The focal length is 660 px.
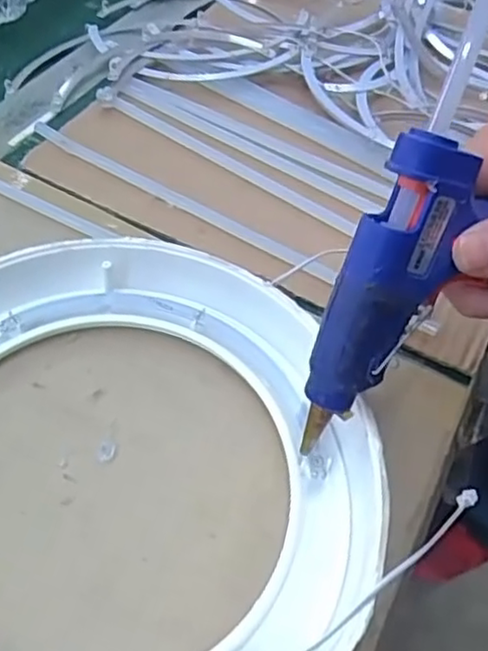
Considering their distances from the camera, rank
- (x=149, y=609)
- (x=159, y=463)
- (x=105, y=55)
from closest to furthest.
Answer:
(x=149, y=609) < (x=159, y=463) < (x=105, y=55)

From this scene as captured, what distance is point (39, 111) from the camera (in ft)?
1.401

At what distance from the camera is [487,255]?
23.1cm

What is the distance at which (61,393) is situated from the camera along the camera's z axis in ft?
0.986

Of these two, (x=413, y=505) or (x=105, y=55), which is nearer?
(x=413, y=505)

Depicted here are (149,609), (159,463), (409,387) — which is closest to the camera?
(149,609)

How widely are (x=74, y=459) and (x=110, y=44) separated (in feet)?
1.056

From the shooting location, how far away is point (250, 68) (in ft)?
1.477

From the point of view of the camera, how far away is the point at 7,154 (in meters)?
0.393

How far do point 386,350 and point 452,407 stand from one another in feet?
0.276

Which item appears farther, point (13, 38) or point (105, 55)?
point (13, 38)

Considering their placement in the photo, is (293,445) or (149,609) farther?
(293,445)

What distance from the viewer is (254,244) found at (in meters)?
0.363

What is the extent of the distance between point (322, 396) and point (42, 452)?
123mm

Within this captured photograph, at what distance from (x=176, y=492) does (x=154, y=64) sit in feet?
1.012

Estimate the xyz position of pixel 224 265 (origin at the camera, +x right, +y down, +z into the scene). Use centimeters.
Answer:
(-1.0, -2.9, 31.7)

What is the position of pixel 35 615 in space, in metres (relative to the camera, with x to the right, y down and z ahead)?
(-0.077, 0.107, 0.247)

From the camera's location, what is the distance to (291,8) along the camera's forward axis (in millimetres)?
528

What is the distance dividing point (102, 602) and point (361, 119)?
32.8 centimetres

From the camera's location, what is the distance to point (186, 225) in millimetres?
369

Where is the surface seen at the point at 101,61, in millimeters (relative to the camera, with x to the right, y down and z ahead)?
(-102, -190, 456)

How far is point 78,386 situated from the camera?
0.995 ft

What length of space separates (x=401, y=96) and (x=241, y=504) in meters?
0.302
